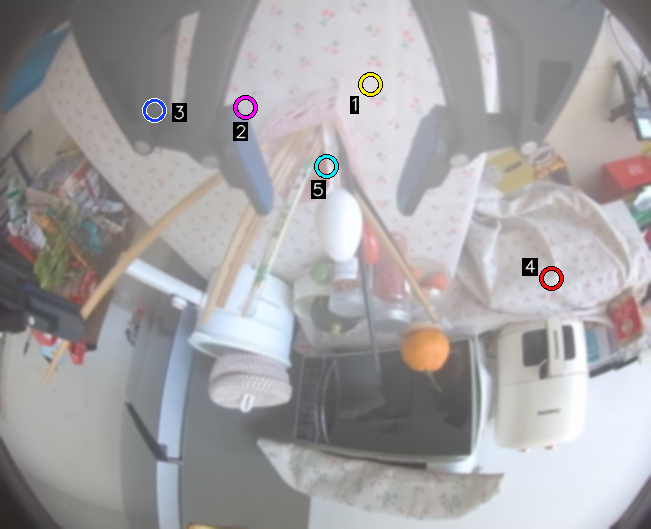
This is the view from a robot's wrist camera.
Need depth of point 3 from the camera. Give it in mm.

49

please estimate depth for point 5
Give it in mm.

205

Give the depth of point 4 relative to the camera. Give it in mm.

361

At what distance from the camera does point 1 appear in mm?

195

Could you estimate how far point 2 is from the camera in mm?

221

